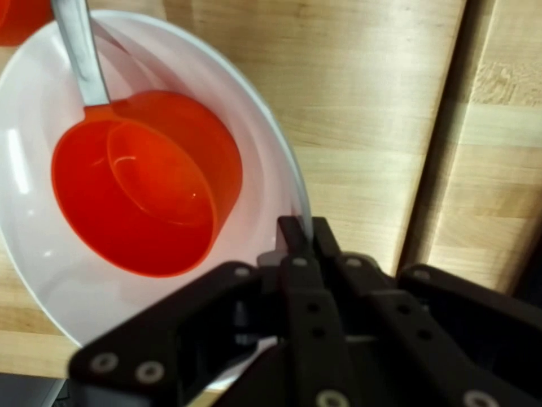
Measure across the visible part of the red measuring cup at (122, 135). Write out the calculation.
Real span ~ 7.6 cm
Opposite edges: (60, 207), (161, 91)
Span in pixels = sqrt((161 - 60)**2 + (207 - 91)**2) = 154 px
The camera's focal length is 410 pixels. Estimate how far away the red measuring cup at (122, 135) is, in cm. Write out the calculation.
Distance = focal length * real span / span in pixels = 410 * 7.6 / 154 = 20.2 cm
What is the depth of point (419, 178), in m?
0.296
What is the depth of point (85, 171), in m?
0.211
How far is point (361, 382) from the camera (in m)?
0.083
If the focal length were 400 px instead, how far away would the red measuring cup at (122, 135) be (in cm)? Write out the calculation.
Distance = focal length * real span / span in pixels = 400 * 7.6 / 154 = 19.7 cm
